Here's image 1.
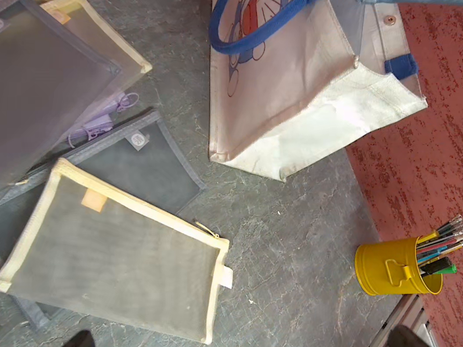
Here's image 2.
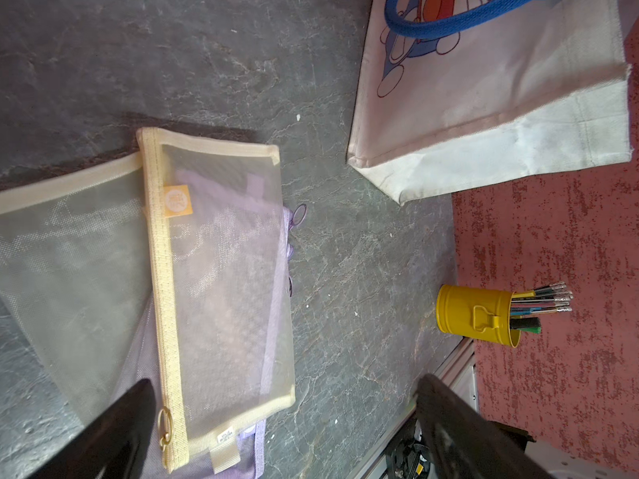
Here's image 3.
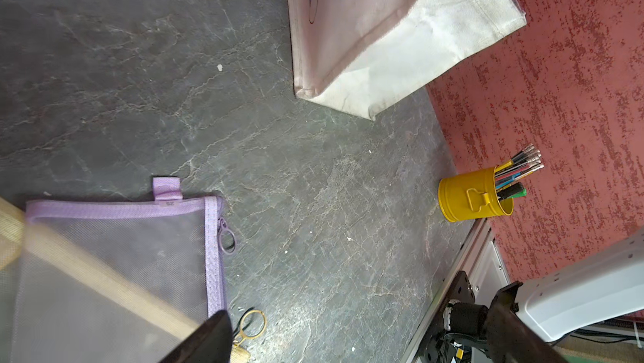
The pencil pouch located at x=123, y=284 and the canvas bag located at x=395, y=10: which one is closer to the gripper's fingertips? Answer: pencil pouch
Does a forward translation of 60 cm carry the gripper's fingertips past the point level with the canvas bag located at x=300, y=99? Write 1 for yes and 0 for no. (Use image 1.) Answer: 1
